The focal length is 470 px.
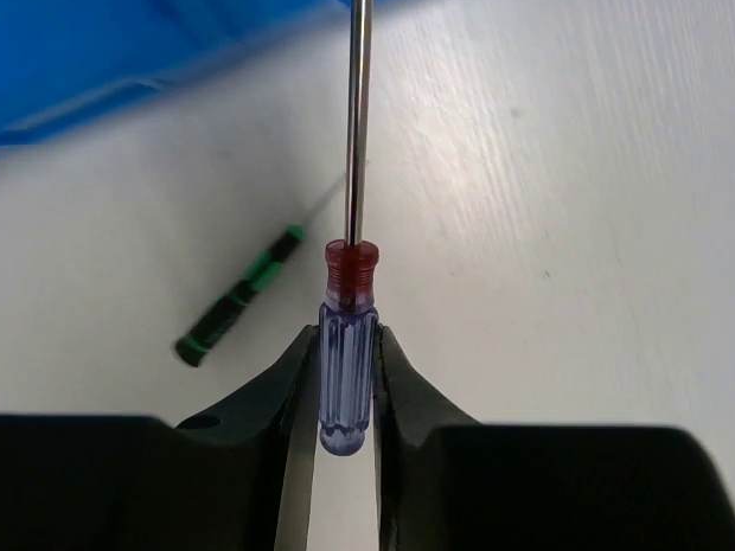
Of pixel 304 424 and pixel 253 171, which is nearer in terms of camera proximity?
pixel 304 424

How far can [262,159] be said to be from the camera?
243mm

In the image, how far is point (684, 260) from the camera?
0.264 metres

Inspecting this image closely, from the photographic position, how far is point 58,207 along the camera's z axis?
249 millimetres

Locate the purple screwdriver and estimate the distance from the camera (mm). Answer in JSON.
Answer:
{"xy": [349, 301], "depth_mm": 126}

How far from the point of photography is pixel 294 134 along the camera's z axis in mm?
240

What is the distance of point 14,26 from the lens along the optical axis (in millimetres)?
222

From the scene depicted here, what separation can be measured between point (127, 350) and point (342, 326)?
0.658ft

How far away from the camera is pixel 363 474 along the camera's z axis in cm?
30.1

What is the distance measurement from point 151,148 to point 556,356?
0.257 metres

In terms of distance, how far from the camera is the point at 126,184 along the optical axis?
0.246 metres

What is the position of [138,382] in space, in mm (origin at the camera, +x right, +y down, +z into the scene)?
(-139, 65, 279)

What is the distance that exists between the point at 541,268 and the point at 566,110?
8.5cm

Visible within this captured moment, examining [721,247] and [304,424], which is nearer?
[304,424]

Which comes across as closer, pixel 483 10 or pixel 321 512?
pixel 483 10

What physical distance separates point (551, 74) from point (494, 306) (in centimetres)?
12.6

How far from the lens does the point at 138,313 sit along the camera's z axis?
0.266 meters

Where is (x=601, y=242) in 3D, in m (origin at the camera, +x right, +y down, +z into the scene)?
(0.132, -0.019, 0.260)
